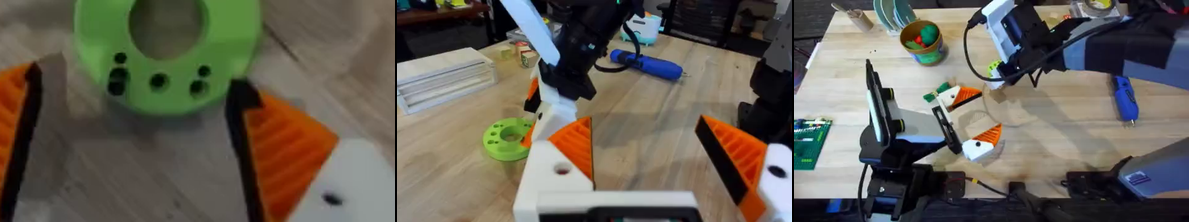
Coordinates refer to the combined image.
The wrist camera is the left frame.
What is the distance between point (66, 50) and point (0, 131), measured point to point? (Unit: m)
Approximately 0.076 metres.
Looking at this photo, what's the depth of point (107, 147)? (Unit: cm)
Approximately 24.6 centimetres.
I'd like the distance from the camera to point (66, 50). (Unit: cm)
Approximately 23.3 centimetres.
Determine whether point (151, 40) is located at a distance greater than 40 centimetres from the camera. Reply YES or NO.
NO.
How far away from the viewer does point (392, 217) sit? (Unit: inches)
Approximately 6.2 inches.
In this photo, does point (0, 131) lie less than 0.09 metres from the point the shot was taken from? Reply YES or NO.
NO.
